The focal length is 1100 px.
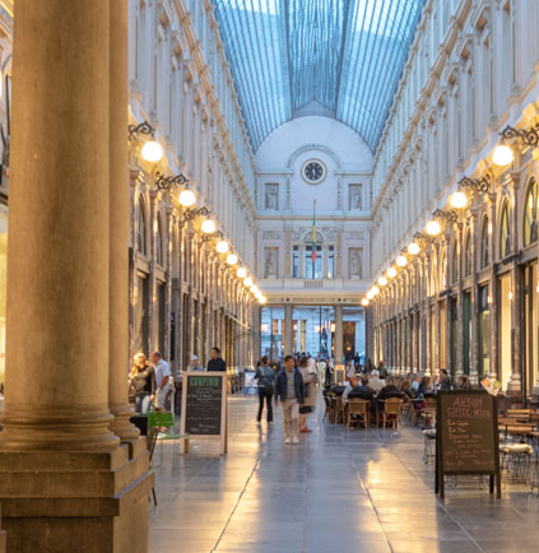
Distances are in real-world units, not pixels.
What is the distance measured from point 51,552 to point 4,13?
32.1 feet

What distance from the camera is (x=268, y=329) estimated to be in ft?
250

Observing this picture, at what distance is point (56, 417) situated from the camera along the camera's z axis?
6.15m

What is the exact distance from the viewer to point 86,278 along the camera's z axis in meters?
6.15

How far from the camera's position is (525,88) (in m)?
22.1

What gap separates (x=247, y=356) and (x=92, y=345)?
186 ft

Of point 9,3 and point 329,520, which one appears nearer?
point 329,520

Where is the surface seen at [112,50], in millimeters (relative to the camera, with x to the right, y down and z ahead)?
(-1069, -1544, 7590)

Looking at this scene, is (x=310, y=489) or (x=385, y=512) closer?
(x=385, y=512)

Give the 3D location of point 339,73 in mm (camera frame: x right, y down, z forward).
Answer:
(3992, -11559, 62741)

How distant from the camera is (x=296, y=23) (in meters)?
53.2

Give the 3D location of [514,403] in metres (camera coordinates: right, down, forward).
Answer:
(4.97, 2.58, 22.22)

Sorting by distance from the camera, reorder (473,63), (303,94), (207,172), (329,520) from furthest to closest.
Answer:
1. (303,94)
2. (207,172)
3. (473,63)
4. (329,520)

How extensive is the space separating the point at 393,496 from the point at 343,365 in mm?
55558

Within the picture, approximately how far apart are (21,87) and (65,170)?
546 mm

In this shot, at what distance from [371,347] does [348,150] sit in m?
14.1

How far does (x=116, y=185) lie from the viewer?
7548mm

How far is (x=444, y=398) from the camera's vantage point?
40.2 ft

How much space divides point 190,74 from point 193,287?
6505 millimetres

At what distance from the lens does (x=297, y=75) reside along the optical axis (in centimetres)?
6511

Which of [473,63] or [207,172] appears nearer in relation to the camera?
[473,63]

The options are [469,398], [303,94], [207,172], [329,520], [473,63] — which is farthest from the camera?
[303,94]

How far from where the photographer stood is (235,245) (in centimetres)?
5245
